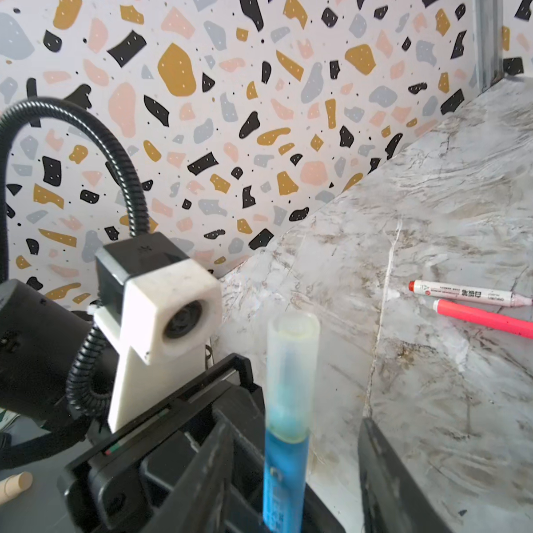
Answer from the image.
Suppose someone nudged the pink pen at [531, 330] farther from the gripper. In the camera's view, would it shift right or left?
right
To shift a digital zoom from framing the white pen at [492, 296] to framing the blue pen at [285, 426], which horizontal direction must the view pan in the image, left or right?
left
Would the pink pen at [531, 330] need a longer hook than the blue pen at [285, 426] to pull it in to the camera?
yes
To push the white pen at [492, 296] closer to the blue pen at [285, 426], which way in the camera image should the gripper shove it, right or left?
left
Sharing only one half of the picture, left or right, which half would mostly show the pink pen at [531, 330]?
right
